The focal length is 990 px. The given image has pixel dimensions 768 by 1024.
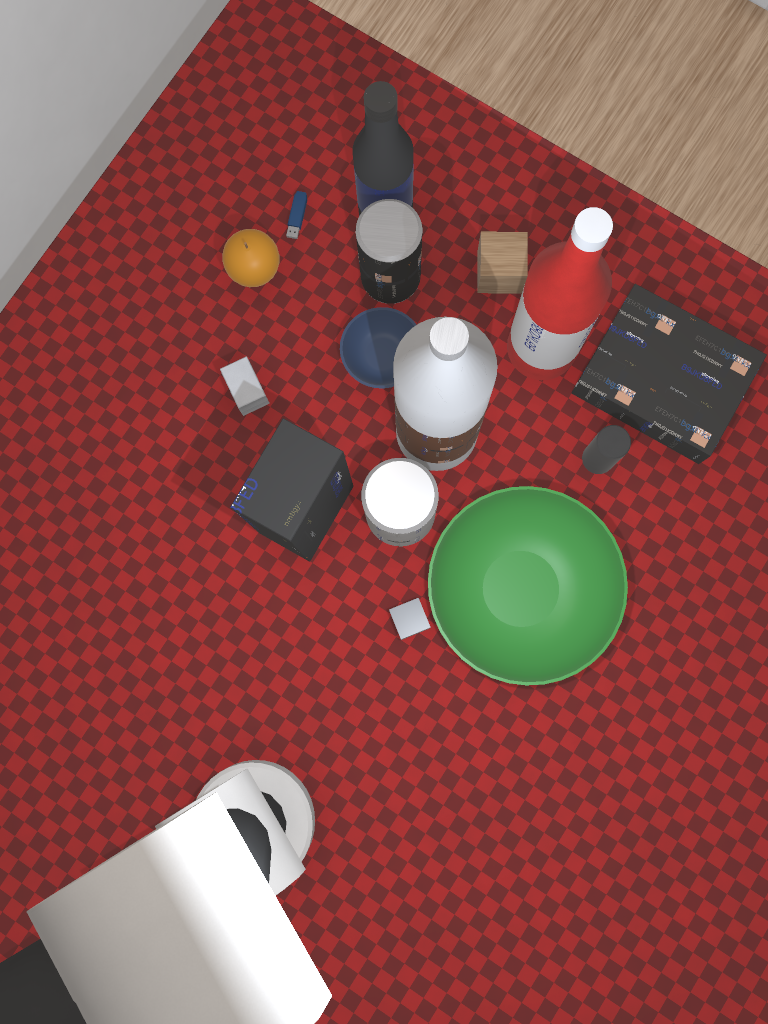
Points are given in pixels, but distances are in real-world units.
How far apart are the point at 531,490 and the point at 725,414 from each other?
0.219 m

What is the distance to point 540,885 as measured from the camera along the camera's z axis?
99.1 cm

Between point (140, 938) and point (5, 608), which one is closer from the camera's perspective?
point (140, 938)

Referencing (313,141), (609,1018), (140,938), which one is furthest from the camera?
(313,141)

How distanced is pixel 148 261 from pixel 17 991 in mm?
837

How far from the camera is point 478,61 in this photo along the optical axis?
2072 millimetres

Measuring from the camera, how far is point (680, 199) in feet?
6.611

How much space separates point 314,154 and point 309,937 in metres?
0.840

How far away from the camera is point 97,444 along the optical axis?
1.070 metres

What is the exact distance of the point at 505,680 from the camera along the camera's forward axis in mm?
962

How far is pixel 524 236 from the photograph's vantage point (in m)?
1.044

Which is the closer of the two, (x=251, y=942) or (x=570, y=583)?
(x=251, y=942)

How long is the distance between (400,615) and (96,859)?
397mm

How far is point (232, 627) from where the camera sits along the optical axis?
1037mm

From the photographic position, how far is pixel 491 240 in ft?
3.425

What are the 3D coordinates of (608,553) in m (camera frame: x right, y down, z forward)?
(0.227, 0.042, 0.997)

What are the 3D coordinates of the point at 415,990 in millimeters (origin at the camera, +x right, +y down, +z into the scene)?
(31, 474, 978)
